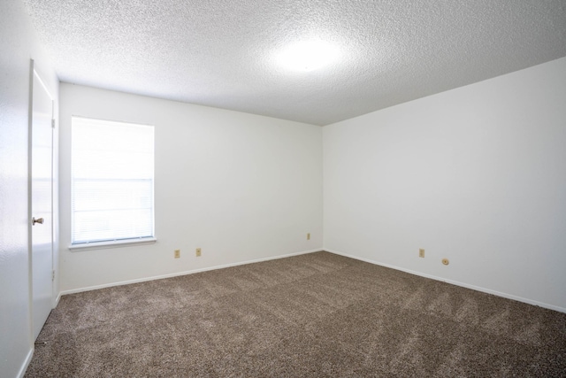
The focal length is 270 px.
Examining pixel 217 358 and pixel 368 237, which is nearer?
pixel 217 358

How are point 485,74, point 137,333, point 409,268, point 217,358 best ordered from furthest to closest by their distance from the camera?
1. point 409,268
2. point 485,74
3. point 137,333
4. point 217,358

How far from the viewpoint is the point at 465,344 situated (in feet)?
6.79

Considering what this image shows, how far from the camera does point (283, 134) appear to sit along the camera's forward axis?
4832 millimetres

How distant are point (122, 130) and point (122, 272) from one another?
178 centimetres

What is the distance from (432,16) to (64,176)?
3869 millimetres

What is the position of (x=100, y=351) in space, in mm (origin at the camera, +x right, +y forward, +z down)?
(-1332, 1980, 1187)

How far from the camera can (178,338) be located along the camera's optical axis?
2154mm

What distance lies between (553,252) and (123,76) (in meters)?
4.74

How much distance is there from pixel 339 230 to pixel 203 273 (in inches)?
97.0

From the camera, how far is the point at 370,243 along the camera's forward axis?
4406mm

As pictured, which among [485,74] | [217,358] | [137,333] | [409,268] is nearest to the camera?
[217,358]

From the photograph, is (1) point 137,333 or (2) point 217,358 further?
(1) point 137,333

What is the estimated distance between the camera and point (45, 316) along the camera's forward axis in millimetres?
2379

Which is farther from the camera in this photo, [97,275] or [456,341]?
[97,275]

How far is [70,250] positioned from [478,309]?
4.39m

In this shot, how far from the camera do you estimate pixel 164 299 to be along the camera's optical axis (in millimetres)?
2926

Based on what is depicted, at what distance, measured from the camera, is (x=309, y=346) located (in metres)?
2.03

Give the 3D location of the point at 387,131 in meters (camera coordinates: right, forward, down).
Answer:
(1.60, 4.14, -0.88)

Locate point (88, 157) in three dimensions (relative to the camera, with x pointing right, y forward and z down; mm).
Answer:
(-2312, 3234, -379)

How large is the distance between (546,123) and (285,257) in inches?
149

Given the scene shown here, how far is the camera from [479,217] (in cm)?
316

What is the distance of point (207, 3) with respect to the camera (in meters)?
1.80
